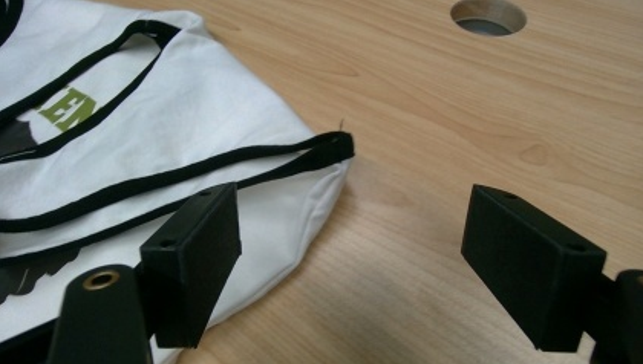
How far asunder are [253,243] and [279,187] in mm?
30

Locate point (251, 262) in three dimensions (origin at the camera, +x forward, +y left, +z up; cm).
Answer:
(13.0, 2.7, -3.1)

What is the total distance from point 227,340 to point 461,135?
143 millimetres

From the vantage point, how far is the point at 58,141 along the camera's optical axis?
173 mm

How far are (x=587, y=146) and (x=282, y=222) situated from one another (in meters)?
0.153

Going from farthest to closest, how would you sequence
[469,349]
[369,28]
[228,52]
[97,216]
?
1. [369,28]
2. [228,52]
3. [97,216]
4. [469,349]

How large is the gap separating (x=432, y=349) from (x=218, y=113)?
0.151 m

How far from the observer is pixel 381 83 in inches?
7.73

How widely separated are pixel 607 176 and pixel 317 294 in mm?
143

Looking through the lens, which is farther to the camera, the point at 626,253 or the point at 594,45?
the point at 594,45

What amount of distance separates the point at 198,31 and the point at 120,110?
0.240 ft

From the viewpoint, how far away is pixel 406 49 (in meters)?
0.213

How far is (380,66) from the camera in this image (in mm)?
205

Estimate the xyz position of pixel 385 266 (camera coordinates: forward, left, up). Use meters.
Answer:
(0.134, -0.026, -0.034)

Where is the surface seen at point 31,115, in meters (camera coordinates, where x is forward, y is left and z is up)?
(0.191, 0.169, 0.039)

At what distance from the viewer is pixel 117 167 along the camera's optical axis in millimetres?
159

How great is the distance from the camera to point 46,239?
145 mm

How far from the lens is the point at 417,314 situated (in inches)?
4.86

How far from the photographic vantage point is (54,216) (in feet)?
0.480

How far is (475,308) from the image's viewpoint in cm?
12.3

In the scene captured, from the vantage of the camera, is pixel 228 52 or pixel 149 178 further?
pixel 228 52

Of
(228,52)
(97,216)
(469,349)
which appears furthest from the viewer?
(228,52)

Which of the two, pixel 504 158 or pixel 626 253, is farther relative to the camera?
pixel 504 158
